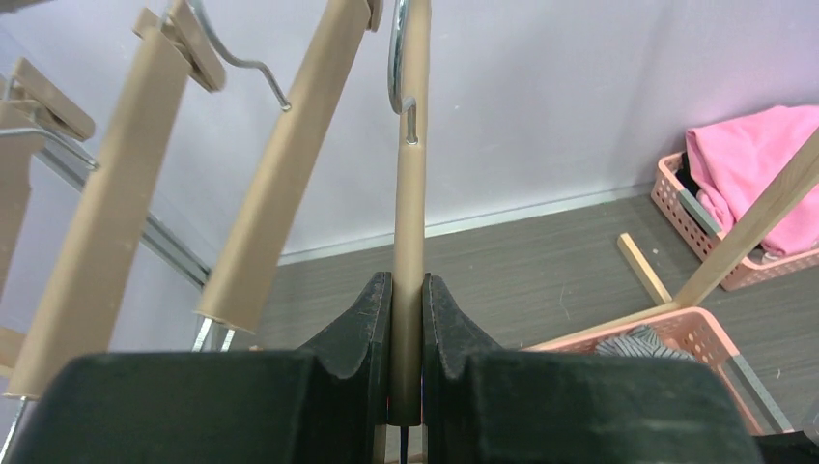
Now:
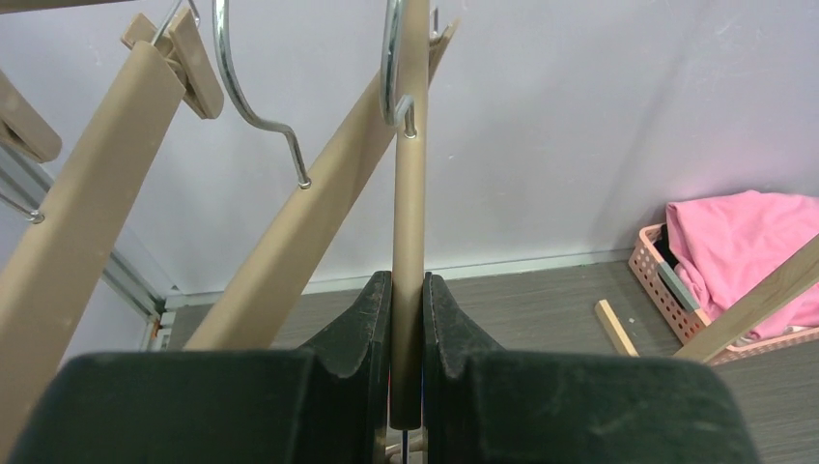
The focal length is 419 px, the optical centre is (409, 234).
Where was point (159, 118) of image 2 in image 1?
[175, 86]
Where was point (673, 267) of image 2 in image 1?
[695, 194]
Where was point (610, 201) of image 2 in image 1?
[626, 134]
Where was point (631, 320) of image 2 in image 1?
[654, 251]
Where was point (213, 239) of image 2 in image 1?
hidden
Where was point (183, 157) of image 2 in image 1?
[211, 134]
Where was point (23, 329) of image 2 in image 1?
[96, 248]
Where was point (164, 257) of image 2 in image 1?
[208, 231]
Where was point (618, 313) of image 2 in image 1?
[641, 246]
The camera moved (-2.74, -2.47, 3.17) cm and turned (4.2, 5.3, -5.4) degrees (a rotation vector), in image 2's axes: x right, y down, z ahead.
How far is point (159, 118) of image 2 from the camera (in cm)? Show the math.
Match in image 1: (175, 86)
Lens distortion: small
Without the rotation = (175, 86) rotated by (-4.2, -5.3, 5.4) degrees = (143, 89)
Parallax in y = 89 - 118 = -29 px
Pixels from centre = 89 - 234 = -145 px
Depth = (focal length · move down - pixels from centre · move ahead) / parallax = (419 · (-2.47) - (-145) · 3.17) / (-29) = (-1034.93 - (-459.65)) / (-29) = -575.28 / (-29) = 19.8 cm
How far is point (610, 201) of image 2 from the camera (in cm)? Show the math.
Match in image 1: (626, 134)
Lens distortion: small
Without the rotation = (626, 134) rotated by (-4.2, -5.3, 5.4) degrees = (583, 187)
Parallax in x = 583 - 610 = -27 px
Pixels from centre = 583 - 409 = 174 px
Depth = (focal length · move right - pixels from centre · move ahead) / parallax = (419 · (-2.74) - 174 · 3.17) / (-27) = (-1148.06 - 551.58) / (-27) = -1699.64 / (-27) = 62.9 cm
